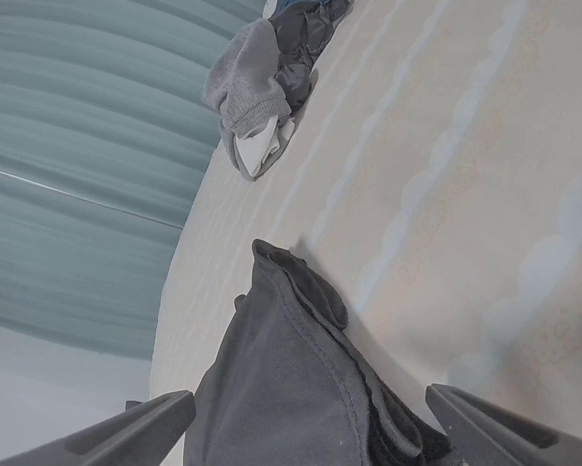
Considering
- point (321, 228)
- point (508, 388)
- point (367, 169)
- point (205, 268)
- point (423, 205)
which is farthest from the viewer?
point (205, 268)

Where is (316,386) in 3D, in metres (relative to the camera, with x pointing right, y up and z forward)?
(0.014, -0.088, 0.131)

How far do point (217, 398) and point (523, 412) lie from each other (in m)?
0.252

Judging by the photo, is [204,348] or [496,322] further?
[204,348]

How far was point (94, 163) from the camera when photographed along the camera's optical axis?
1.326m

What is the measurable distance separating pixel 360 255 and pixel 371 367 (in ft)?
0.227

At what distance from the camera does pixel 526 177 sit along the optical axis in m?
0.083

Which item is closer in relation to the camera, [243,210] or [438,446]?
[438,446]

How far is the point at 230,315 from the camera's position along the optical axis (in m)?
0.318

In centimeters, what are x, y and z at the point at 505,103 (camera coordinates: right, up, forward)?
(10.6, 6.9, 9.9)

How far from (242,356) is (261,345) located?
0.042 meters

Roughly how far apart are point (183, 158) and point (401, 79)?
1.536 meters

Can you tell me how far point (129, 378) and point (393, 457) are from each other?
9.387 ft

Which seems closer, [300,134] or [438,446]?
[438,446]

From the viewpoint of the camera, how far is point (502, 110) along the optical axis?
0.100 metres

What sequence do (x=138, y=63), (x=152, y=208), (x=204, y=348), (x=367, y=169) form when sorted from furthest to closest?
(x=152, y=208), (x=138, y=63), (x=204, y=348), (x=367, y=169)

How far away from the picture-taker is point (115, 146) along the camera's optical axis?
1.324m

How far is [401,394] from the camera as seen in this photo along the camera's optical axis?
0.100 metres

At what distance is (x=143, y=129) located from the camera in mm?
1333

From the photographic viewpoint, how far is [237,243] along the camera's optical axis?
0.381m

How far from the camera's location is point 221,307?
36.1cm

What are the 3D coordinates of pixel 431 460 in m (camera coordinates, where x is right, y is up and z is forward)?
(0.055, -0.088, 0.068)

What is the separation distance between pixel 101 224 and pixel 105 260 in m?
0.289
